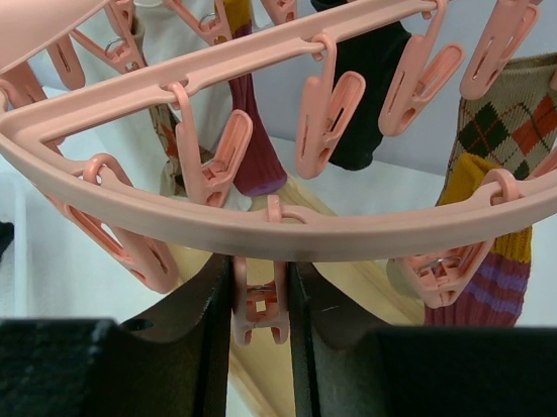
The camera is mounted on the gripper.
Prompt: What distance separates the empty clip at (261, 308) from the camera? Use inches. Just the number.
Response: 5.3

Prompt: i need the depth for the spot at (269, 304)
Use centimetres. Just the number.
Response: 13.3

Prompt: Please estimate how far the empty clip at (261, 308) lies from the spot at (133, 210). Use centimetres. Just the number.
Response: 5.4

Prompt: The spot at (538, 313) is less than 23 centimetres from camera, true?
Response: Nope.

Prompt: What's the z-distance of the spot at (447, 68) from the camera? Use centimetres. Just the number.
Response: 20.2

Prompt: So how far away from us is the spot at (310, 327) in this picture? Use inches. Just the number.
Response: 3.3

